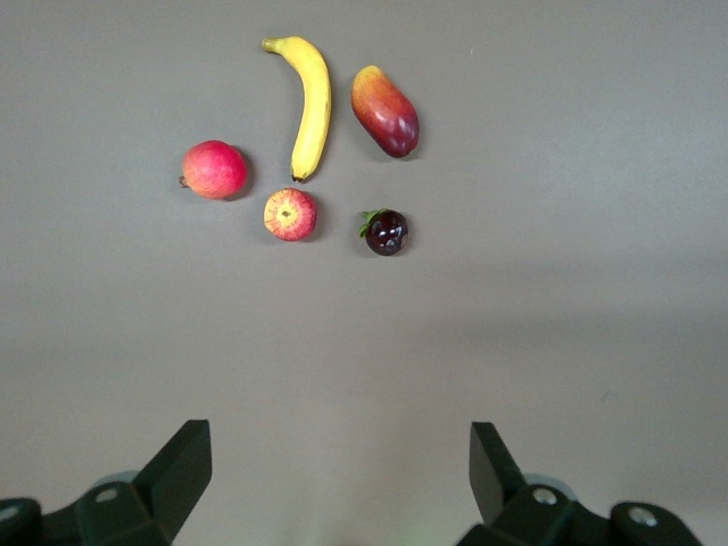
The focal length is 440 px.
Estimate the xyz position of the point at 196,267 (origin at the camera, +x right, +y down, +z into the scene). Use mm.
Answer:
(-249, -14, 639)

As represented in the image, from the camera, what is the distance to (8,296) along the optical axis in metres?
0.650

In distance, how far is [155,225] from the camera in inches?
24.87

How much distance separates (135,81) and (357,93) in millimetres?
313

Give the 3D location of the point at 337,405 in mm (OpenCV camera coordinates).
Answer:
(-46, 192, 663)

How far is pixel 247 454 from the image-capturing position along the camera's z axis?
679mm

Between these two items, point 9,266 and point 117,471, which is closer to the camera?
point 9,266

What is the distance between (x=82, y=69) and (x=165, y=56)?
11.8cm

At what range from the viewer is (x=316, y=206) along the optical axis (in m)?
0.623

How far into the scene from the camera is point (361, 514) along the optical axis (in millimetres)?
689

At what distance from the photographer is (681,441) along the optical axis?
656 millimetres

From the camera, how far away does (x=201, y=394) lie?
666 millimetres

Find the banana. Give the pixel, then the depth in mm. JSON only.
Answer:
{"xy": [309, 105], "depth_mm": 569}

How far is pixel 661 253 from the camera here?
615 millimetres

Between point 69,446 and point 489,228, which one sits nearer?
point 489,228

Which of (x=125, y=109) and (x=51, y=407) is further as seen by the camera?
(x=51, y=407)

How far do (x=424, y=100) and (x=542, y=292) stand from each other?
31.6 cm

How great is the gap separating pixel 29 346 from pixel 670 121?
3.209ft

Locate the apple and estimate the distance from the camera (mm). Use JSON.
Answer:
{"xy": [290, 214], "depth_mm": 565}
